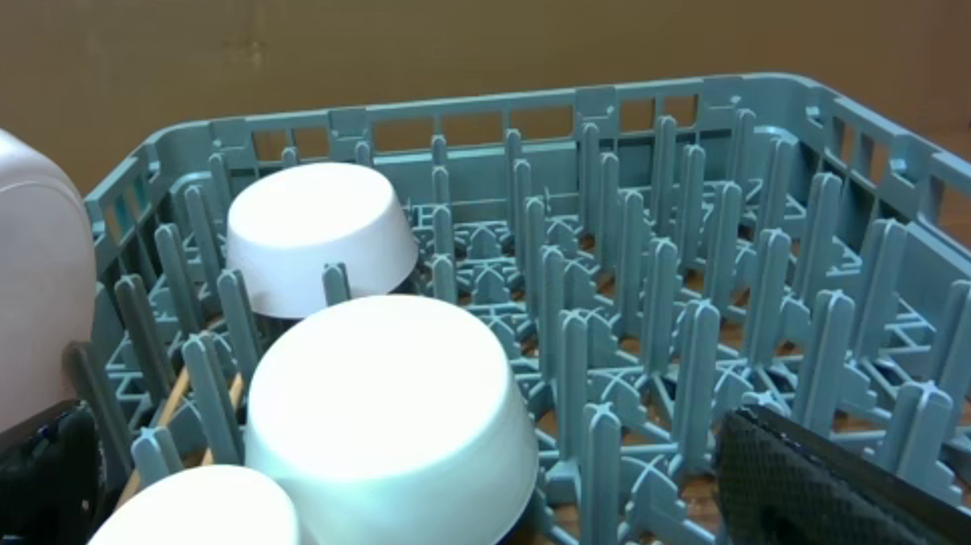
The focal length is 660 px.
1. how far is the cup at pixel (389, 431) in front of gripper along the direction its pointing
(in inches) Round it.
4 inches forward.
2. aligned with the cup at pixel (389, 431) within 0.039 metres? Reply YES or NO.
NO.
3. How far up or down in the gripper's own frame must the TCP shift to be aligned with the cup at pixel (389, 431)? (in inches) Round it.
3 inches down.
